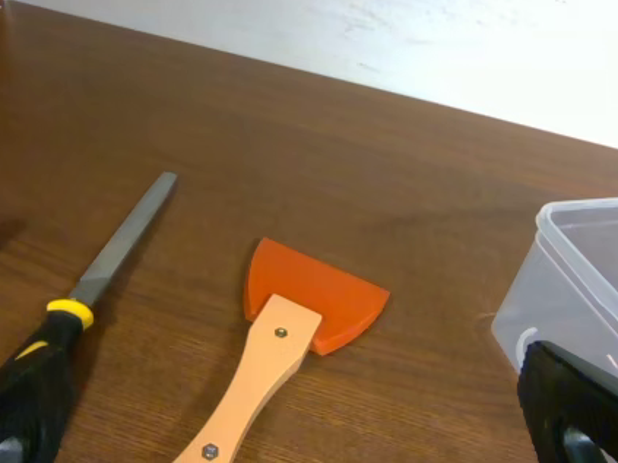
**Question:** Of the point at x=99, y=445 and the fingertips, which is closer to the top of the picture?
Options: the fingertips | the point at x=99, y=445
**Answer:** the fingertips

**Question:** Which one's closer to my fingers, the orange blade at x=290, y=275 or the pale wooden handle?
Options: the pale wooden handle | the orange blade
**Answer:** the pale wooden handle

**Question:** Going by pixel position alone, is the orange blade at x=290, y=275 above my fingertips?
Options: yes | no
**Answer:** yes

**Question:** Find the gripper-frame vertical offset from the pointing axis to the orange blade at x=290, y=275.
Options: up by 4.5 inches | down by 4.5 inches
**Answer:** down by 4.5 inches

